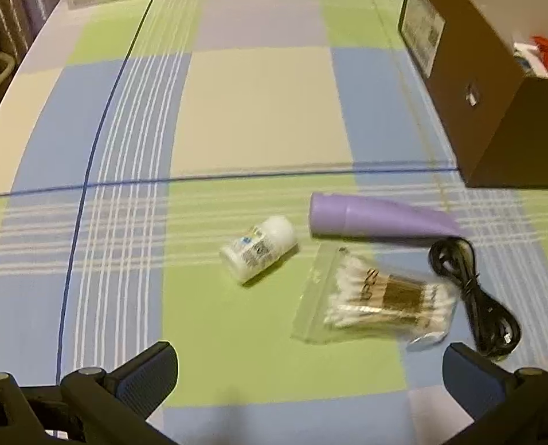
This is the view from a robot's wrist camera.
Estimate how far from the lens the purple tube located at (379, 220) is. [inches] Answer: about 11.3 inches
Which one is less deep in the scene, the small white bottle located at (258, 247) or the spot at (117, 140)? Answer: the small white bottle located at (258, 247)
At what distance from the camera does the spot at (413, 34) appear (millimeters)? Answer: about 410 millimeters
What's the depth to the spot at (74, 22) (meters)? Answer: about 0.467 meters
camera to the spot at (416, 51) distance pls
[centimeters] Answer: about 40.9 centimeters
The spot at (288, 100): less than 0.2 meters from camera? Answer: no
